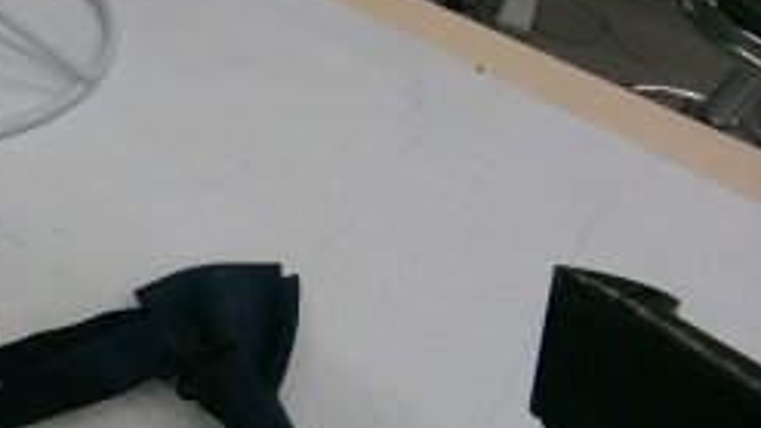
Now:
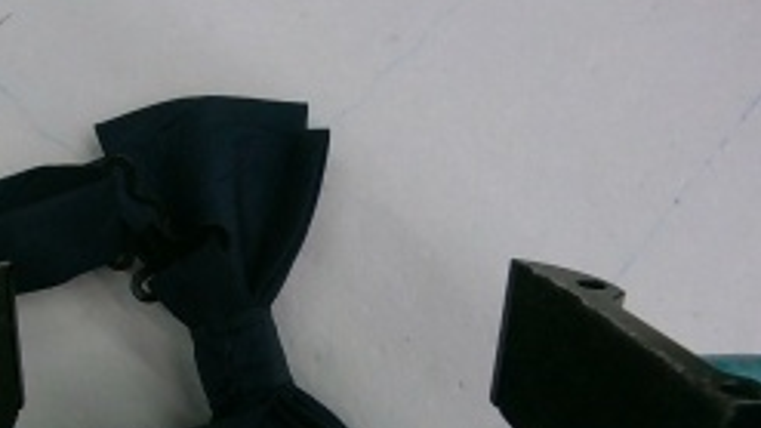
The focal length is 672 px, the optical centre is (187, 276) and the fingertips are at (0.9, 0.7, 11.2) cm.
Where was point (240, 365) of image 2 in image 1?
out of view
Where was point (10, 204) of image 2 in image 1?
[89, 335]
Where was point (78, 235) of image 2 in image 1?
[136, 355]
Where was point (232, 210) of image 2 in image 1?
[240, 332]
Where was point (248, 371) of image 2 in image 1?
out of view
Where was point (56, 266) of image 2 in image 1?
[121, 380]
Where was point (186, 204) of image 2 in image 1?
[207, 332]
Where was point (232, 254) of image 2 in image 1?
[245, 358]
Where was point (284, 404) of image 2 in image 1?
out of view
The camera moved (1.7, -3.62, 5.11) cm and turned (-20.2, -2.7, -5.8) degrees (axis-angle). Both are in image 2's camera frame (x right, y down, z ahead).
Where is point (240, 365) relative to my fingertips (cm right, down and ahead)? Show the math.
Same point in image 1: out of view, so can't triangulate
Estimated depth ≈ 12.5 cm
Right of the camera = (x − centre x) × depth ÷ focal length = (240 − 187) × 12.5 ÷ 672 = 1.0 cm
Down from the camera = (y − centre y) × depth ÷ focal length = (365 − 276) × 12.5 ÷ 672 = 1.7 cm
Offset = (right, down, depth) − fingertips = (1.0, 1.7, 12.5) − (0.9, 0.7, 11.2) = (0.1, 1.0, 1.3) cm
Between the fingers? maybe
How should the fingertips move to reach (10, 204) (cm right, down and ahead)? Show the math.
Same point in image 1: (89, 335)
Lens distortion: small
With the camera's turn undone = (89, 335) rotated by (20.2, 2.7, 5.8) degrees = (125, 85)
Disparity in y = 85 − 204 = -119 px
Pixels from centre = 85 − 276 = -191 px
Depth = (focal length × move down − pixels from centre × move ahead) ÷ disparity = (672 × (-3.62) − (-191) × 5.11) ÷ (-119) = (-2432.64 − (-976.01)) ÷ (-119) = -1456.63 ÷ (-119) = 12.2 cm
Right of the camera = (x − centre x) × depth ÷ focal length = (10 − 187) × 12.2 ÷ 672 = -3.2 cm
Down from the camera = (y − centre y) × depth ÷ focal length = (204 − 276) × 12.2 ÷ 672 = -1.3 cm
Offset = (right, down, depth) − fingertips = (-3.2, -1.3, 12.2) − (0.9, 0.7, 11.2) = (-4.1, -2.0, 1.0) cm
Between the fingers? no
